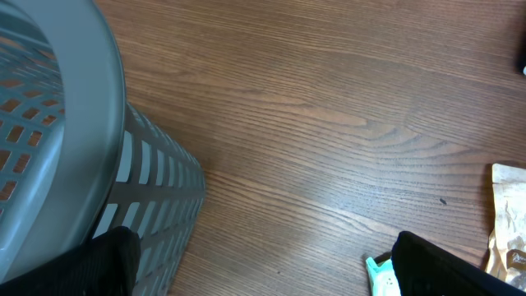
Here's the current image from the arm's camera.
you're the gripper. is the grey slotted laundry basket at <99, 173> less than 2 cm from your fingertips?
no
